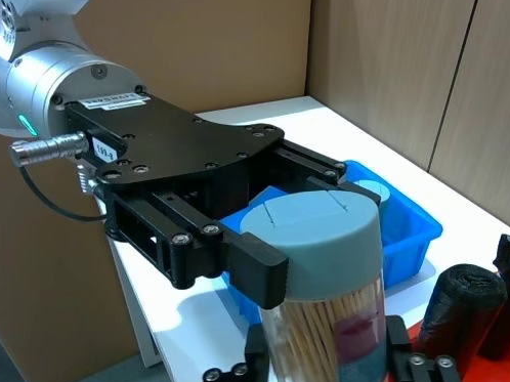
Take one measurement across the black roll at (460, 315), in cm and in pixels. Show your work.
True size ≈ 4.2 cm
Edge pixels: (430, 298), (487, 330)
Size in the image = √((487 - 430)² + (330 - 298)²) = 65 px
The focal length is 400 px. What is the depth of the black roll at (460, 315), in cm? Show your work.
Distance = focal length × true size / size in the image = 400 × 4.2 / 65 = 25.8 cm
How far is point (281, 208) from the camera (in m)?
0.138
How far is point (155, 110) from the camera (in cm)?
19.7
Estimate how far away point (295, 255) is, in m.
0.116
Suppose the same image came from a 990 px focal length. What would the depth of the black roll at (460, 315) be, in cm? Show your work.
Distance = focal length × true size / size in the image = 990 × 4.2 / 65 = 64.0 cm
